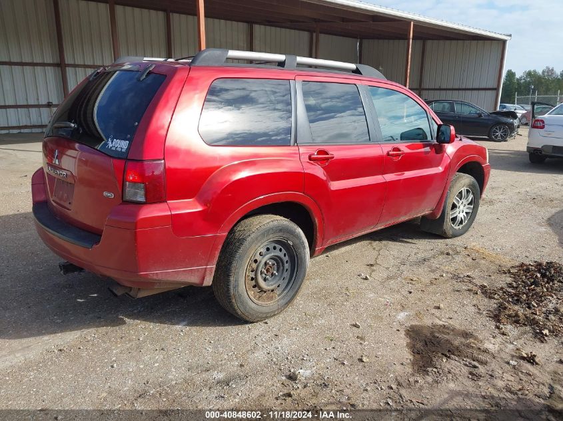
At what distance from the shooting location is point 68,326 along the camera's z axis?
10.6ft

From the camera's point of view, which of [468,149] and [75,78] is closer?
[468,149]

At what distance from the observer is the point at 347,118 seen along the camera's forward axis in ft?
12.7

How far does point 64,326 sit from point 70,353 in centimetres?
40

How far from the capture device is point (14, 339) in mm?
3053

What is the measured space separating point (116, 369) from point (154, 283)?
580 millimetres

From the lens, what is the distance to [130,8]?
54.1ft

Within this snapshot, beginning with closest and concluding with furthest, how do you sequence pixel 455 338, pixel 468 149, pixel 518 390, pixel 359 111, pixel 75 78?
pixel 518 390 → pixel 455 338 → pixel 359 111 → pixel 468 149 → pixel 75 78

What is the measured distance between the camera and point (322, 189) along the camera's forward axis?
3.53 m

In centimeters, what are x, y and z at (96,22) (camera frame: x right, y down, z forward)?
(-675, -690, 1594)

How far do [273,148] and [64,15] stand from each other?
15.5 metres

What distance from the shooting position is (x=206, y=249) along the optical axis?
2.90 m

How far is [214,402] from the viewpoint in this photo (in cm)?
249

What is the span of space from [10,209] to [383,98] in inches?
210

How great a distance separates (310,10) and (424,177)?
516 inches

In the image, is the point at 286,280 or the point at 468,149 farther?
the point at 468,149

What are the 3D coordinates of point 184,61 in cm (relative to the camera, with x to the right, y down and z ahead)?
(-72, -111, 323)

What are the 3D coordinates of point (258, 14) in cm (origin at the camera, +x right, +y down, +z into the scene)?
(-93, -802, 1783)

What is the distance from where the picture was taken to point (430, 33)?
21656 mm

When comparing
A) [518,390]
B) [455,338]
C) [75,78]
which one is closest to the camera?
[518,390]

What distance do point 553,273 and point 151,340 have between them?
12.6 feet

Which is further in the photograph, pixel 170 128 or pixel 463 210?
pixel 463 210

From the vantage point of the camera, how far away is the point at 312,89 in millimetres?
3588
